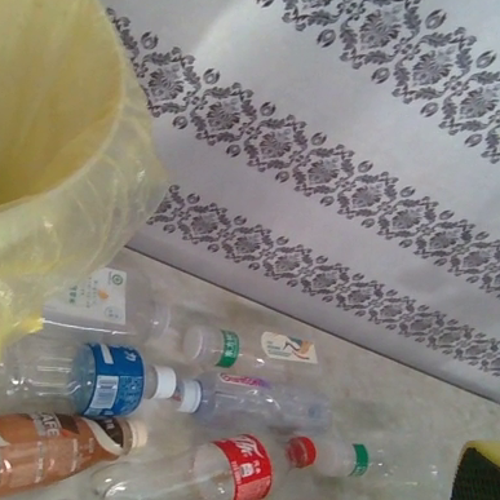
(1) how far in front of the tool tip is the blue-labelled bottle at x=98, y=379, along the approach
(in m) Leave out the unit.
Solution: 0.275
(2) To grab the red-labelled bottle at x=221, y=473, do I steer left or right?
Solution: right
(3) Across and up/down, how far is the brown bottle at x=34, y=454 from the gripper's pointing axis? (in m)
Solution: left 0.124 / down 0.209
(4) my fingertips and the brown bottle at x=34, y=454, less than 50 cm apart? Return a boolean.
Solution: True
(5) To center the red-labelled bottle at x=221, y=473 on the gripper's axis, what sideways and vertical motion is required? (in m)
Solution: right 0.017 / down 0.282
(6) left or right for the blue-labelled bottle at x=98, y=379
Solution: left
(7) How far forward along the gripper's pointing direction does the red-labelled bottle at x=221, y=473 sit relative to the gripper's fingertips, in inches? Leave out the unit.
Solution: 10.2
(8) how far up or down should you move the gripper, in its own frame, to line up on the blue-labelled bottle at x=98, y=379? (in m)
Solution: down 0.192
